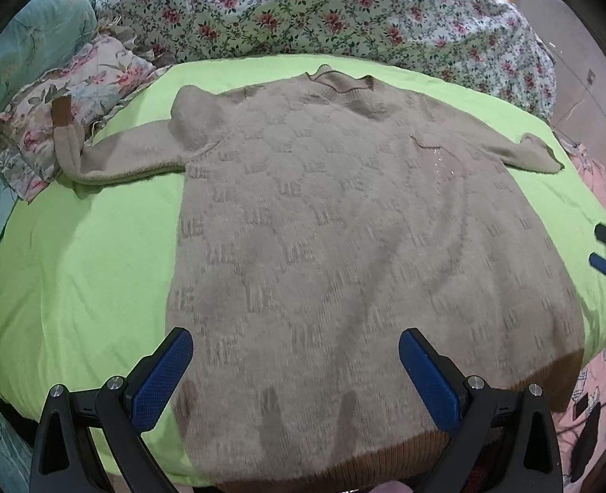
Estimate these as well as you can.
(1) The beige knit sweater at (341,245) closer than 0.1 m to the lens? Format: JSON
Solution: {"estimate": false}
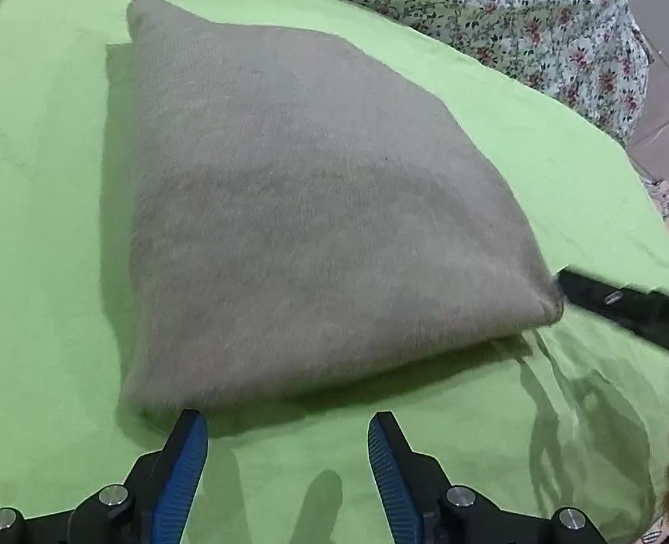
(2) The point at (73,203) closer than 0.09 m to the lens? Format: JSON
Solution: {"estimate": false}
